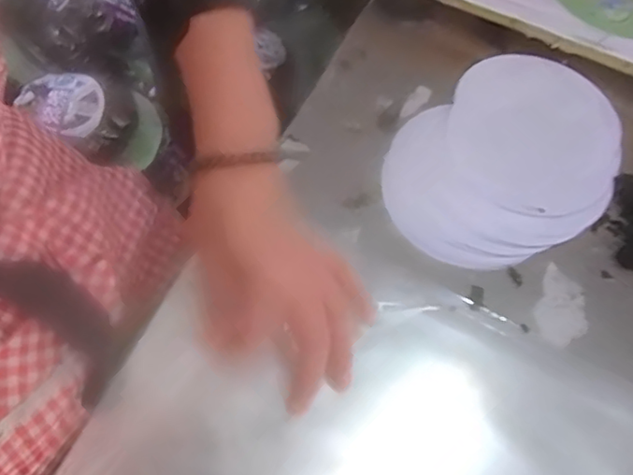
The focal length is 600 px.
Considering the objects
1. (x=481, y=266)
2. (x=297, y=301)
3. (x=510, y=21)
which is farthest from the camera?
(x=510, y=21)

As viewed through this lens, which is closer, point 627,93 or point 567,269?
point 567,269

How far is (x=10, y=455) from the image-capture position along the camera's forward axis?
28.3 centimetres

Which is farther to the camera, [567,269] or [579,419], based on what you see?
[567,269]

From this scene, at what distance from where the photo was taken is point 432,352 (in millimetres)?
403

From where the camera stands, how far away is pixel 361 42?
1.631ft

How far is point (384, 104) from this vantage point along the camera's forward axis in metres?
0.471

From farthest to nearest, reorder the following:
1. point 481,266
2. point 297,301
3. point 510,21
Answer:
point 510,21
point 481,266
point 297,301

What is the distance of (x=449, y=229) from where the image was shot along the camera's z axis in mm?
431

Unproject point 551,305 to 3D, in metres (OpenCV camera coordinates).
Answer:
(0.152, 0.045, 0.419)

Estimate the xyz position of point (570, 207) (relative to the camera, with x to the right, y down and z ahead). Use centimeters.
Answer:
(17.4, -2.1, 44.8)

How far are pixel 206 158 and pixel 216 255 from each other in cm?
5.2

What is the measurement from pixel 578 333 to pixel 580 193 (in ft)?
0.336

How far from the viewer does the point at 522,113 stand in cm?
47.5

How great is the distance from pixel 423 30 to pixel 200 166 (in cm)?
28.4

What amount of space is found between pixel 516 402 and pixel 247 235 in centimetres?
20.7

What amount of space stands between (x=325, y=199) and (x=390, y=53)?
0.489ft

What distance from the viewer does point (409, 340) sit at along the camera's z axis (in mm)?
405

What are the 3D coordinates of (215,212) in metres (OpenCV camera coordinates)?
(-0.054, -0.013, 0.314)

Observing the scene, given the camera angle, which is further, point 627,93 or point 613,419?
point 627,93

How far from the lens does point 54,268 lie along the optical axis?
0.983 feet

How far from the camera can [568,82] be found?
0.501 m

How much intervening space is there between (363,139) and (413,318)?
0.138m
